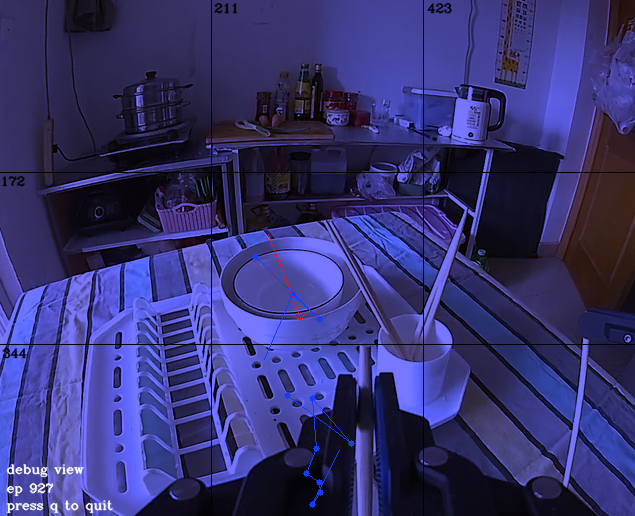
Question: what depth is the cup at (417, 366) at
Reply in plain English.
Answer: Depth: 11.3 inches.

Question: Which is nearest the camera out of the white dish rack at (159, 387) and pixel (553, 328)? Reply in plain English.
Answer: The nearer one is the white dish rack at (159, 387).

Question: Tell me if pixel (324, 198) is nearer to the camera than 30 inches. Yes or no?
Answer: no

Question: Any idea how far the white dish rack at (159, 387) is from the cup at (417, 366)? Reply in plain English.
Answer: ~9.9 inches

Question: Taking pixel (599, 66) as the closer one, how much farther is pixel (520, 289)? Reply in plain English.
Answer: by 21.7 inches

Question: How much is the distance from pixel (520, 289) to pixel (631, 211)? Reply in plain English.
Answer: Estimated: 28.3 inches.

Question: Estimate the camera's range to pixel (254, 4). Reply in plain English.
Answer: Approximately 50.9 inches.

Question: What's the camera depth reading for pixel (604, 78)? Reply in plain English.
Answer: Pixel (604, 78) sits about 42.6 inches away.

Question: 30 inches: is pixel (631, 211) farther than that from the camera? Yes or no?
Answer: yes

